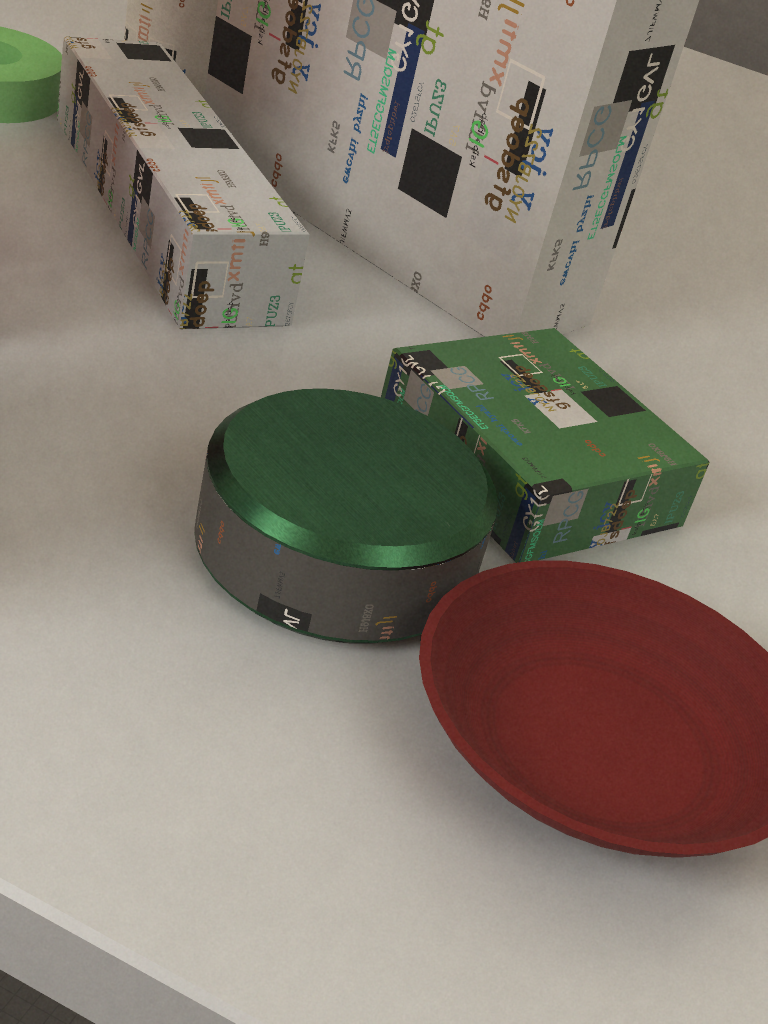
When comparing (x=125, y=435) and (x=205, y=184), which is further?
(x=205, y=184)

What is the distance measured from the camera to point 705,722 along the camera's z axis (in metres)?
0.393

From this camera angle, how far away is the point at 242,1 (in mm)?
598

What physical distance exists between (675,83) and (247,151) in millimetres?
374

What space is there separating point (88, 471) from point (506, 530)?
130 millimetres

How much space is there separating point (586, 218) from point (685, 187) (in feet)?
0.748

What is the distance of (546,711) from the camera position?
384mm

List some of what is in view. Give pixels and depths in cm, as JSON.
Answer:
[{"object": "bowl", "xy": [605, 705], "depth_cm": 39.2}]

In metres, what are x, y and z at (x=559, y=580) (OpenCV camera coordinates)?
(0.050, 0.020, 0.408)

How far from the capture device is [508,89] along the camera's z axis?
51.5 cm

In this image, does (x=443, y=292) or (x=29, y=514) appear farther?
(x=443, y=292)

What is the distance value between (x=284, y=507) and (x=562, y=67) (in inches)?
8.35

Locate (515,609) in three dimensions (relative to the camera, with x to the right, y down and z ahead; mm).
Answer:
(37, 28, 402)

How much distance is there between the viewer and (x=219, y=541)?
39.2 cm

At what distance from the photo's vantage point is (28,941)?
1.027ft

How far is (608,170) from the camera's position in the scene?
0.530 meters

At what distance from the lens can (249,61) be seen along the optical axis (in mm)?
605

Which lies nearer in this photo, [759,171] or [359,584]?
[359,584]
